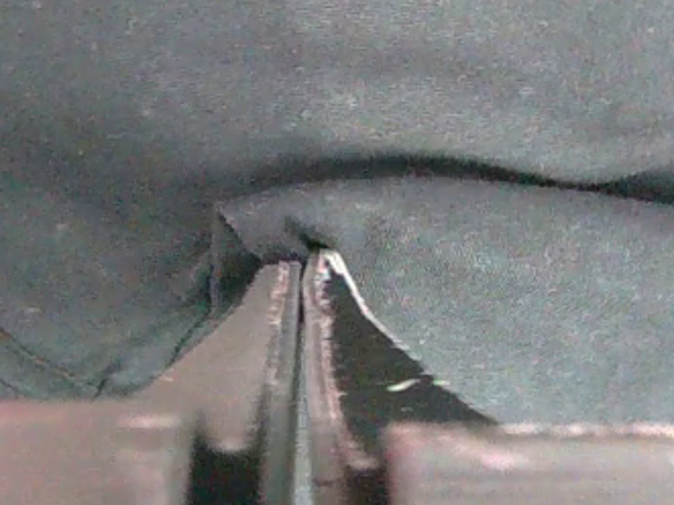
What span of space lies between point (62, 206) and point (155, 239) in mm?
17

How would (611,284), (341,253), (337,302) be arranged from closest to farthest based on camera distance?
(337,302)
(341,253)
(611,284)

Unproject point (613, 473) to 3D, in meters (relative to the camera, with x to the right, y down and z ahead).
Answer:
(0.011, 0.009, 0.034)

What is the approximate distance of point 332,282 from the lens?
12.9 centimetres

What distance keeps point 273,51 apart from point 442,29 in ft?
0.100

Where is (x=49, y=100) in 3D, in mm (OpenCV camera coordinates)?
(-45, -23, 120)

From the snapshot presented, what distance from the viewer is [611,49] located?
0.485ft

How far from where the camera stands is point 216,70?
0.413 ft

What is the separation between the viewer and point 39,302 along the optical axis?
13.3 cm

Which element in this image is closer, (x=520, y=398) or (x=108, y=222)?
(x=108, y=222)

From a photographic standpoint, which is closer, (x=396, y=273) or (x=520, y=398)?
(x=396, y=273)

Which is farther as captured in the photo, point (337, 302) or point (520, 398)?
point (520, 398)

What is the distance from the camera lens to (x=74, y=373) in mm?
144

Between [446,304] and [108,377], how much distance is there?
6.5 cm

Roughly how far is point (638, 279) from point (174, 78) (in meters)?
0.103

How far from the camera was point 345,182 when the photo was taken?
0.142 m

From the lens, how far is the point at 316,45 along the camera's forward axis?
5.10 inches

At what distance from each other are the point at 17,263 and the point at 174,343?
0.032 meters

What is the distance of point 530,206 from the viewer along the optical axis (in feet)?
0.506

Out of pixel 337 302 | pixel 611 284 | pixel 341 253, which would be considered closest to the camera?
pixel 337 302

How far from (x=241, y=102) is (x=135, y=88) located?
17 mm

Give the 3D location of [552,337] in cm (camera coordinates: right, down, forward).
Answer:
(4.5, 1.7, 17.0)

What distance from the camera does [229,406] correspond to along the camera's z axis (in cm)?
8.2
